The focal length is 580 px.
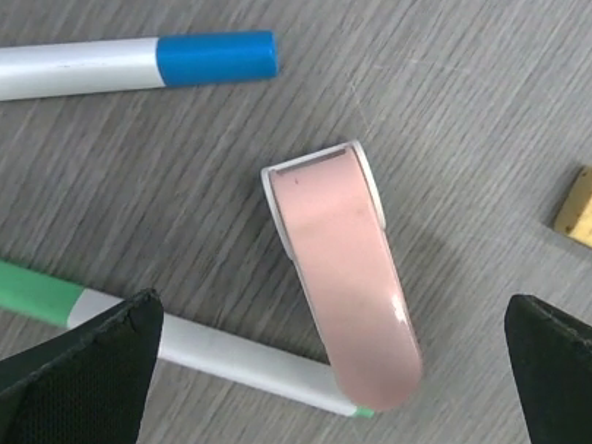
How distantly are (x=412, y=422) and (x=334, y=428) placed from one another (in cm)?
2.6

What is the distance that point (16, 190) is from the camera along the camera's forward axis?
167mm

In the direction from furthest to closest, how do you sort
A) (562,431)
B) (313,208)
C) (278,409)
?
1. (278,409)
2. (313,208)
3. (562,431)

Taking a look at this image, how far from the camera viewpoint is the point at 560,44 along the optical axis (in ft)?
0.528

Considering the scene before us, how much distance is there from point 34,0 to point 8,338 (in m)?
0.095

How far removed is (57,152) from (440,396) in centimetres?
13.8

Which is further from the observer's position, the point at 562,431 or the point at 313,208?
the point at 313,208

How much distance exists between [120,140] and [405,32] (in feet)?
0.279

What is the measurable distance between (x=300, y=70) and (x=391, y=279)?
65mm

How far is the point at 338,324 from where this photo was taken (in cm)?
13.7

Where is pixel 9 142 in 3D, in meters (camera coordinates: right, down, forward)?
(-0.078, -0.022, 0.164)

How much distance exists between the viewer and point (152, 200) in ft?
0.553

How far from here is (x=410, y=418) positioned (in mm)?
185

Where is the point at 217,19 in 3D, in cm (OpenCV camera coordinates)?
(-2.1, -5.5, 15.9)

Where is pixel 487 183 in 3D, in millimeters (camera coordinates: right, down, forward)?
(58, -12, 169)

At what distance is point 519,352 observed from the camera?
13.5cm

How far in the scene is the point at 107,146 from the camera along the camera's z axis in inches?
6.50

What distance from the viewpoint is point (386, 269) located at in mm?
137

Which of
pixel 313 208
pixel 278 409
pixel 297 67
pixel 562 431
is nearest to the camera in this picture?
pixel 562 431

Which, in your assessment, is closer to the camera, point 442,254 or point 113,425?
point 113,425

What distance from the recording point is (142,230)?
0.170 meters

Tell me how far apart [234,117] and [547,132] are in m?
0.092

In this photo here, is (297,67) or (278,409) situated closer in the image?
(297,67)
